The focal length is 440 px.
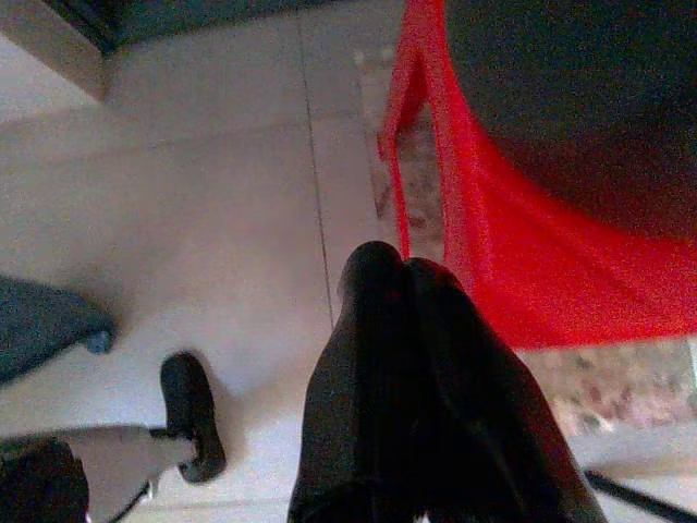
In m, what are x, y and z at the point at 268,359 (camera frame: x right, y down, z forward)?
(-0.120, 0.149, 0.647)

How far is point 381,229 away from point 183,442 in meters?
0.382

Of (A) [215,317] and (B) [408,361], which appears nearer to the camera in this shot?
(B) [408,361]

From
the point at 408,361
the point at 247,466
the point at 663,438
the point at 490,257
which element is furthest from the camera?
the point at 247,466

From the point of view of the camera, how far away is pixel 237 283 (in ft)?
2.163

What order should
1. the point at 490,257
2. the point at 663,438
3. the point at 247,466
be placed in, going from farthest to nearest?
the point at 247,466, the point at 663,438, the point at 490,257

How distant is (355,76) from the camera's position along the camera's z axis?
64.9cm

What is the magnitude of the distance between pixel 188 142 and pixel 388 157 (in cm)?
31.4

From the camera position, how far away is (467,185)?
0.245 meters

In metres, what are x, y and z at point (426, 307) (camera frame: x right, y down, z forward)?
(0.013, 0.008, 0.074)

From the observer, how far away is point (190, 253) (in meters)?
0.673

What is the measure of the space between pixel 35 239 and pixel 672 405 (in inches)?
38.06

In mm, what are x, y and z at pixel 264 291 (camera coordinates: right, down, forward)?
(-127, 50, 653)

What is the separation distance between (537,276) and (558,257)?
1.4 centimetres

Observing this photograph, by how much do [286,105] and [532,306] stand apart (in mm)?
539

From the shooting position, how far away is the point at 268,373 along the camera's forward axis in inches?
25.42

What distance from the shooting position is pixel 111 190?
0.698 m

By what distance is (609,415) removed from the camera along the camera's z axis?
0.571 meters

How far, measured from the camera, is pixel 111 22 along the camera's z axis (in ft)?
2.223

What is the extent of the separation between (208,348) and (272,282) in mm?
139

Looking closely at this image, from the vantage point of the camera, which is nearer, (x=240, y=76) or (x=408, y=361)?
(x=408, y=361)

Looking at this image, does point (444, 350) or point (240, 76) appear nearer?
point (444, 350)

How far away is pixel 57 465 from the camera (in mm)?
325
